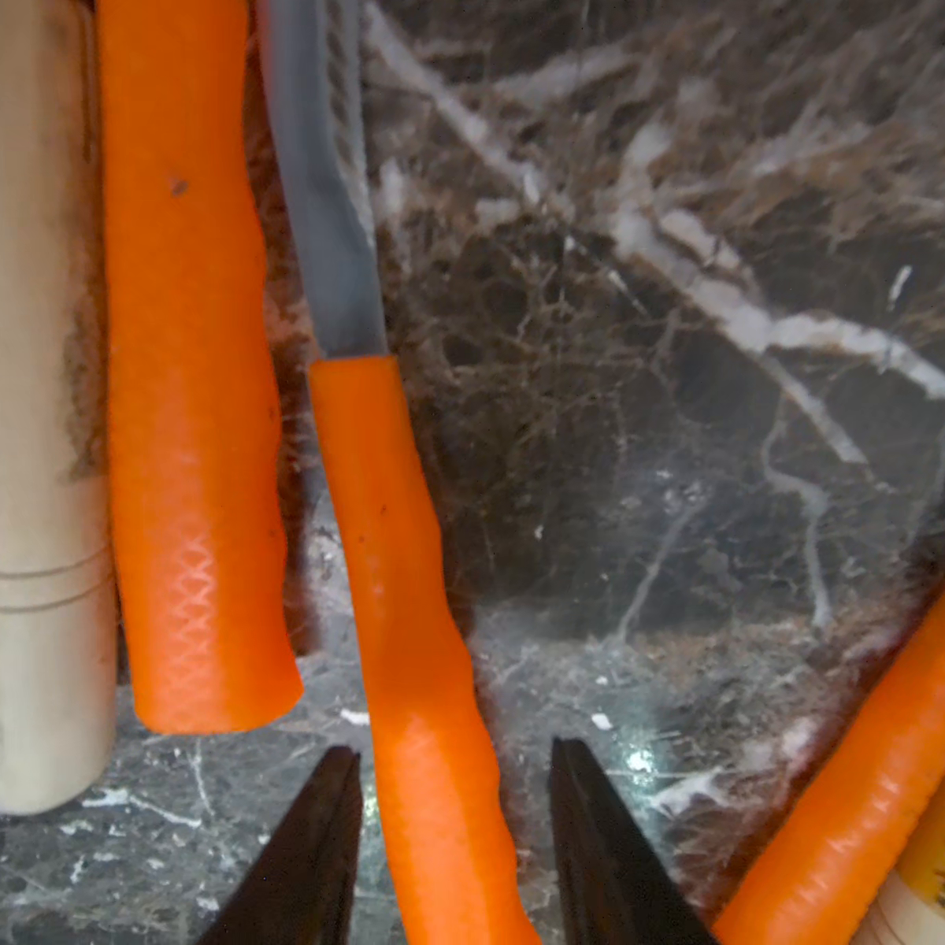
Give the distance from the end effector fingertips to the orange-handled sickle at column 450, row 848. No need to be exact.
3 centimetres
